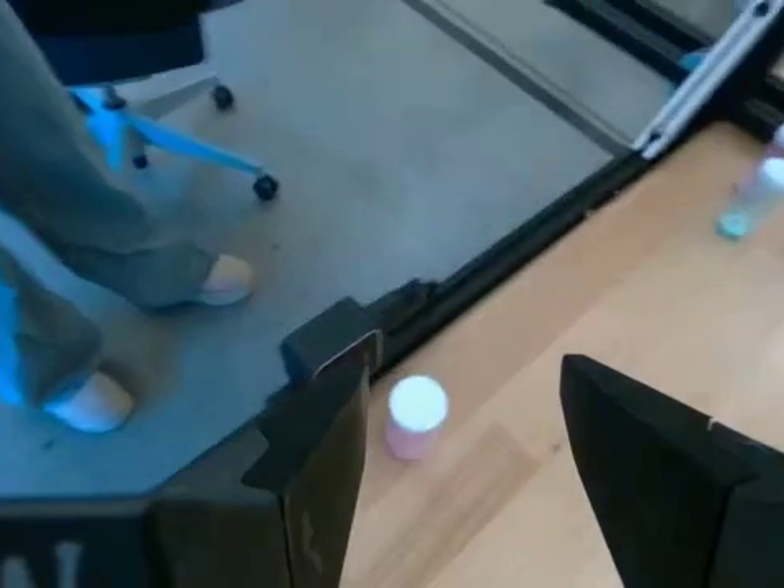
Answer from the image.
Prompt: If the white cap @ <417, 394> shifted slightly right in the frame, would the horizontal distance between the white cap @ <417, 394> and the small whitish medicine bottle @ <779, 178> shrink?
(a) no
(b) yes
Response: b

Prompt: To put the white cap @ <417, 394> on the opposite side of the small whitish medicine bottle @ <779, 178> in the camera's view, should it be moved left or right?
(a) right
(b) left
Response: a

